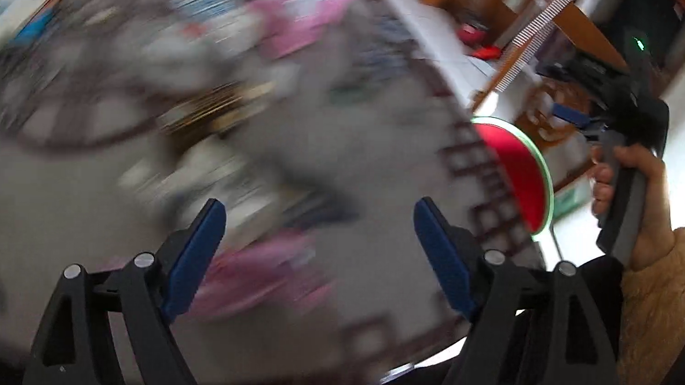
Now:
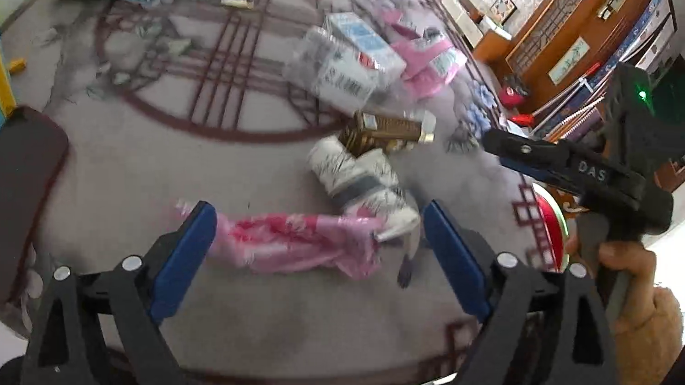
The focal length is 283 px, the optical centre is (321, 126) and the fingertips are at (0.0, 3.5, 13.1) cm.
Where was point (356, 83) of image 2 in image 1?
[174, 59]
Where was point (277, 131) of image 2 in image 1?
[116, 132]
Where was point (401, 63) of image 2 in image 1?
[251, 20]
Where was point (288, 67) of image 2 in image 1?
[131, 64]
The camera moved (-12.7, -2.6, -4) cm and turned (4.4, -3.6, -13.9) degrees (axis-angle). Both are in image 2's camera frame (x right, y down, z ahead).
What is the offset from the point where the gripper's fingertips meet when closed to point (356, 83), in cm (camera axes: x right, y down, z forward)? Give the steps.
Same point in image 1: (174, 59)
Lens distortion: too large to triangulate
Estimated depth: about 26.3 cm
Right of the camera = (x - centre x) * depth / focal length = (356 - 321) * 26.3 / 283 = 3.3 cm
Down from the camera = (y - centre y) * depth / focal length = (83 - 126) * 26.3 / 283 = -4.0 cm
Offset = (right, down, depth) - fingertips = (3.3, -4.0, 26.3) - (0.0, 3.5, 13.1) = (3.3, -7.5, 13.2) cm
Would the fingertips close on that exact spot? no
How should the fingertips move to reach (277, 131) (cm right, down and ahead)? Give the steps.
Same point in image 1: (116, 132)
Lens distortion: too large to triangulate
Estimated depth: about 25.7 cm
Right of the camera = (x - centre x) * depth / focal length = (277 - 321) * 25.7 / 283 = -4.0 cm
Down from the camera = (y - centre y) * depth / focal length = (131 - 126) * 25.7 / 283 = 0.5 cm
Offset = (right, down, depth) - fingertips = (-4.0, 0.5, 25.7) - (0.0, 3.5, 13.1) = (-4.0, -3.0, 12.6) cm
Would the fingertips close on that exact spot? no
